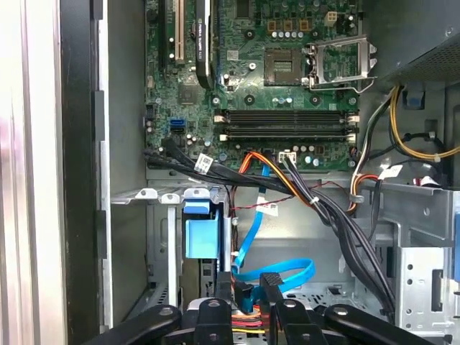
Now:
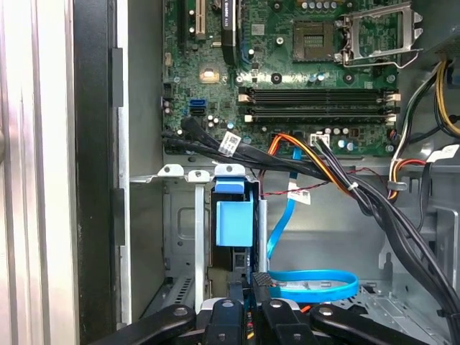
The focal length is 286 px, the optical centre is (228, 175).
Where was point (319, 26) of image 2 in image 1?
[288, 53]
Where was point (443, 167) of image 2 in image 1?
[390, 184]
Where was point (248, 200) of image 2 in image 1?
[213, 218]
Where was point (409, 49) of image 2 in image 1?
[366, 77]
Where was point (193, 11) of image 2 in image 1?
[173, 39]
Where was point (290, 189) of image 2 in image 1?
[258, 203]
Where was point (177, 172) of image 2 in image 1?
[152, 195]
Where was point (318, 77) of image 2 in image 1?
[286, 99]
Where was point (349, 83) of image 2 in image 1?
[315, 104]
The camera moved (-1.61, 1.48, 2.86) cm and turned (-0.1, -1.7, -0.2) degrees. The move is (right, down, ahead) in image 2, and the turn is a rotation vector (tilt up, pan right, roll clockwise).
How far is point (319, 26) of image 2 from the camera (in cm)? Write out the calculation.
Match in image 1: (288, 53)
Lens distortion: small
Without the rotation = (288, 53) rotated by (0.1, 1.7, 0.2) degrees = (297, 52)
Shift in y = 52 − 26 = 26 px
Pixels from centre = 52 − 175 = -123 px
Depth = (focal length × move down − pixels from centre × move ahead) ÷ shift = (286 × 1.48 − (-123) × 2.86) ÷ 26 = (423.28 − (-351.78)) ÷ 26 = 775.06 ÷ 26 = 29.8 cm
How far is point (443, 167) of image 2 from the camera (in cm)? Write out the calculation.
Match in image 1: (390, 184)
Lens distortion: small
Without the rotation = (390, 184) rotated by (0.1, 1.7, 0.2) degrees = (401, 184)
Shift in x = 401 − 443 = -42 px
Pixels from centre = 401 − 228 = 173 px
Depth = (focal length × move right − pixels from centre × move ahead) ÷ shift = (286 × (-1.61) − 173 × 2.86) ÷ (-42) = (-460.46 − 494.78) ÷ (-42) = -955.24 ÷ (-42) = 22.7 cm
